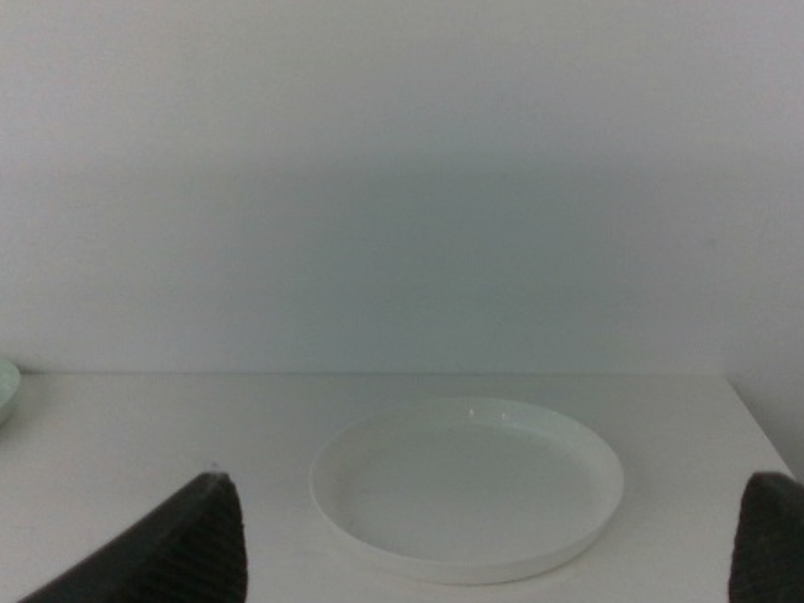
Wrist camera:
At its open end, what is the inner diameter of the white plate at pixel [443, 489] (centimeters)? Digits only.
18.1
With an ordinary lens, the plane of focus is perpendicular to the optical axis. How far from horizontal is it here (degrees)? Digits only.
71
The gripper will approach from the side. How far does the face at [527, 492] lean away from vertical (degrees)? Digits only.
89
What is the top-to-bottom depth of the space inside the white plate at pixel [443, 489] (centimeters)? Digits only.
1.6
